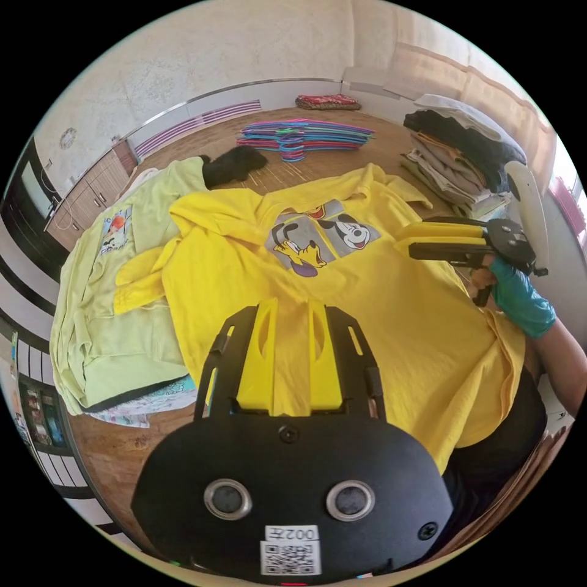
| camera-to-pixel (328, 314) distance | 104 millimeters |
| pixel (302, 373) range from camera | 199 millimeters |
| measured distance pixel (302, 373) to pixel (328, 314) | 126 millimeters |
| distance from camera to pixel (190, 241) | 185 millimeters |
